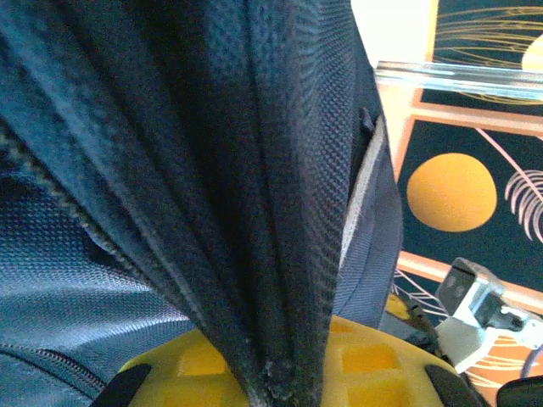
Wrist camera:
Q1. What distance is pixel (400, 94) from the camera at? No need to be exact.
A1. About 81 centimeters

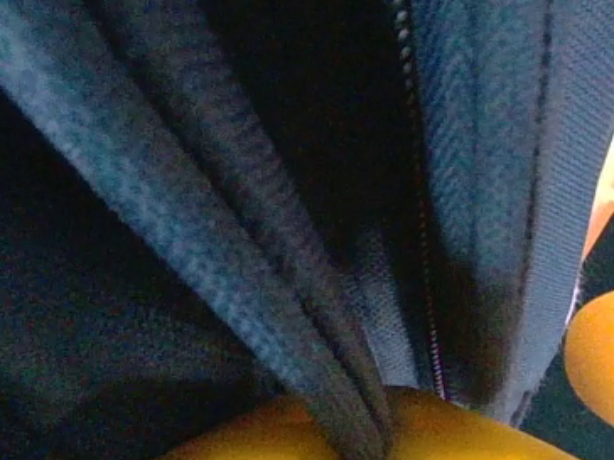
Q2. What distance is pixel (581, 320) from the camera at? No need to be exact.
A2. About 82 centimeters

